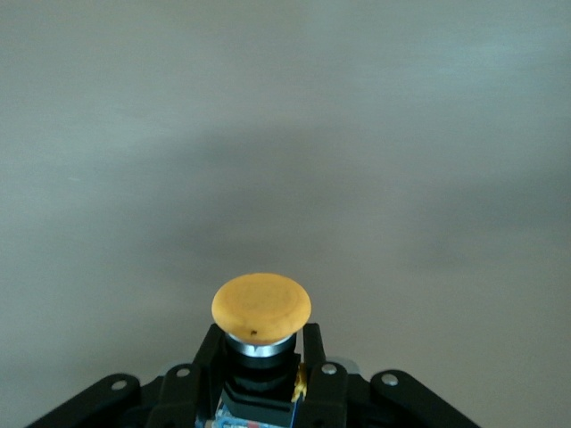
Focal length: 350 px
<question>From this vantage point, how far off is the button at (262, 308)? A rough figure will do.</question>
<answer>0.13m.</answer>
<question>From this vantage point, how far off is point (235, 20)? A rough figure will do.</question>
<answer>0.28m.</answer>
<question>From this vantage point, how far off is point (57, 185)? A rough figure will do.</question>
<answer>0.34m.</answer>
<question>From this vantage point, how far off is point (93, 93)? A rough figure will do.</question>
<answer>0.31m.</answer>
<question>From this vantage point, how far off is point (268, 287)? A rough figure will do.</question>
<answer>0.14m.</answer>
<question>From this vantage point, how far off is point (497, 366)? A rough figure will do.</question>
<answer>0.33m.</answer>
